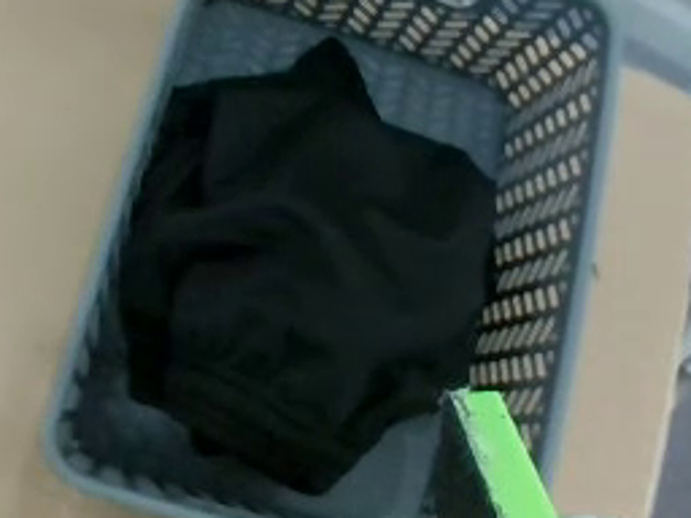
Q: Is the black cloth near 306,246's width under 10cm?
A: no
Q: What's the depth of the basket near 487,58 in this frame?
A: 55.8cm
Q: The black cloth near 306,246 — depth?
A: 40.5cm
